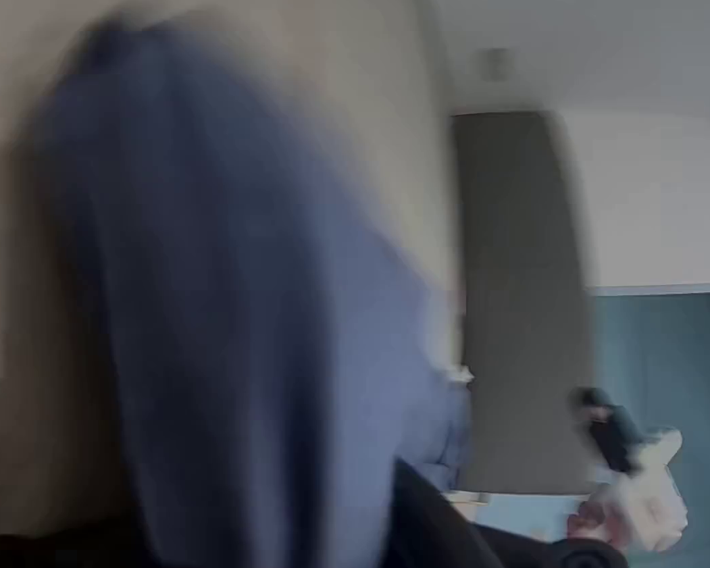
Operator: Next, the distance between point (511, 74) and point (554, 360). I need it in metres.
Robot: 1.13
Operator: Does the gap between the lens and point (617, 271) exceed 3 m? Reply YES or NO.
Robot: NO
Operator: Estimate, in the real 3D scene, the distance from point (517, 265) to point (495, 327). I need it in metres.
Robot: 0.23
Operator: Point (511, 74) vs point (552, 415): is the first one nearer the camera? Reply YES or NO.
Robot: NO
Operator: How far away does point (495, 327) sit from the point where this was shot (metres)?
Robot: 1.24
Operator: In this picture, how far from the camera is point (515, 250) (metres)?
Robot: 1.31
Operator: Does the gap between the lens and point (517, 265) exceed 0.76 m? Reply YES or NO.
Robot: YES
